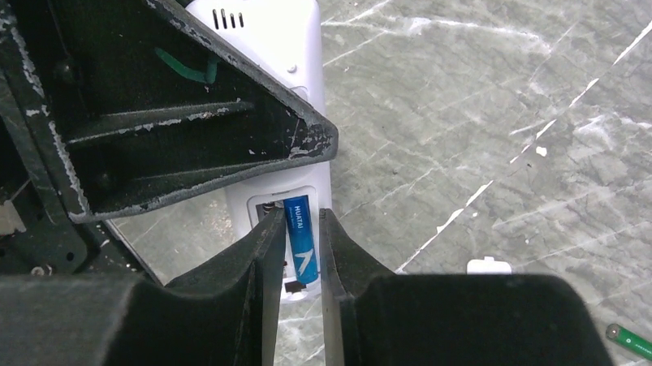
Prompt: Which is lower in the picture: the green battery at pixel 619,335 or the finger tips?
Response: In the picture, the green battery at pixel 619,335 appears lower than the finger tips.

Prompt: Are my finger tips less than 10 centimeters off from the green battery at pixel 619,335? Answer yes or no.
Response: No.

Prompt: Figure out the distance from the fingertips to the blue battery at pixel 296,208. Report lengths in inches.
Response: About 0.4 inches straight-line.

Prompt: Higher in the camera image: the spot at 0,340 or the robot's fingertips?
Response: The robot's fingertips are higher in the camera image.

